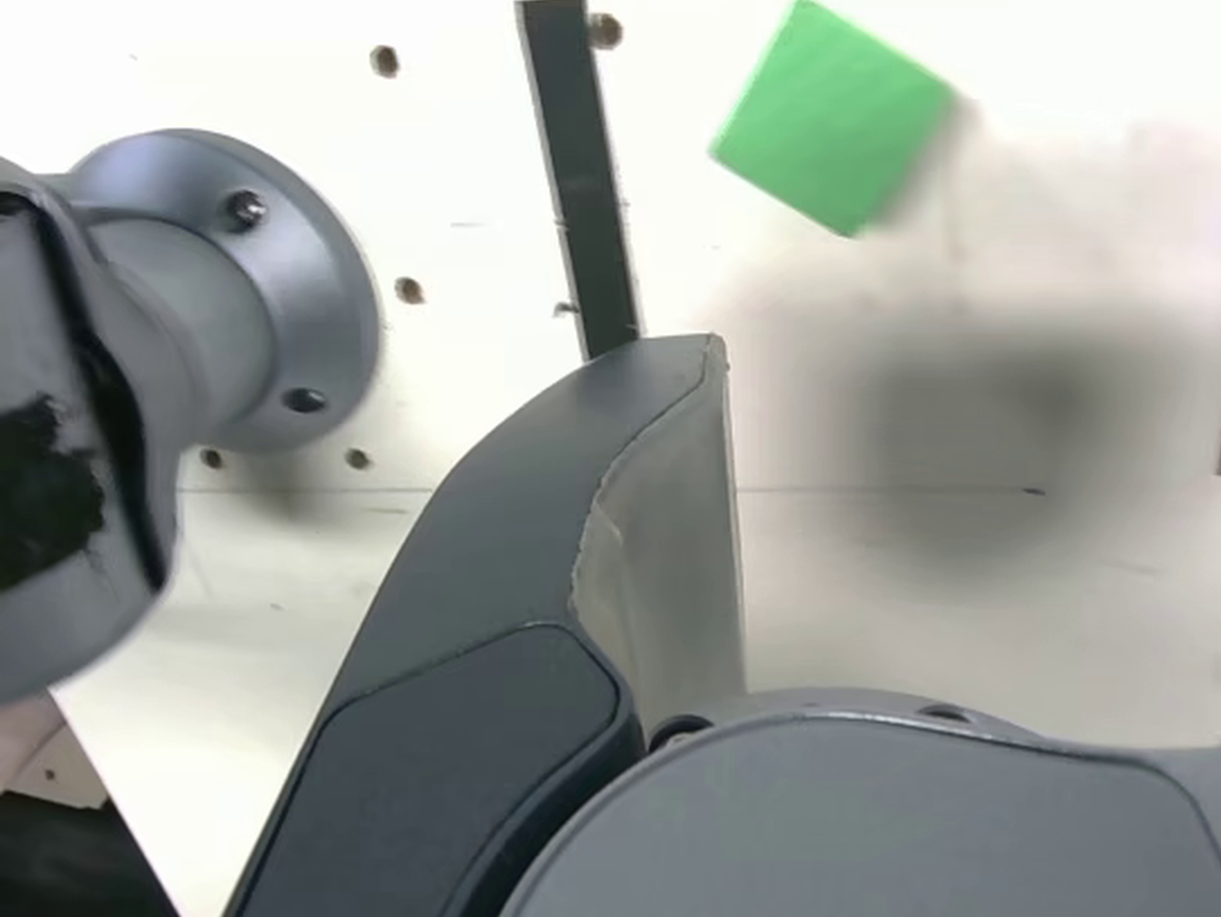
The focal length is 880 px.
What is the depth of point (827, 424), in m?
0.27
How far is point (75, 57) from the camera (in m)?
0.26
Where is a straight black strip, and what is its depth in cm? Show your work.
Location: (580, 176)
Endpoints: (551, 180), (614, 170)
Size in the image = √((614 − 551)² + (180 − 170)²) = 64 px
Real size ≈ 1.8 cm
Distance = focal length × real size ÷ size in the image = 880 × 1.8 ÷ 64 = 24.8 cm
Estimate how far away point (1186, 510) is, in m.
0.27
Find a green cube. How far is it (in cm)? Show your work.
Location: (834, 116)
Endpoints: (782, 202), (880, 40)
Size in the image = √((880 − 782)² + (202 − 40)²) = 189 px
Real size ≈ 4.0 cm
Distance = focal length × real size ÷ size in the image = 880 × 4.0 ÷ 189 = 18.6 cm
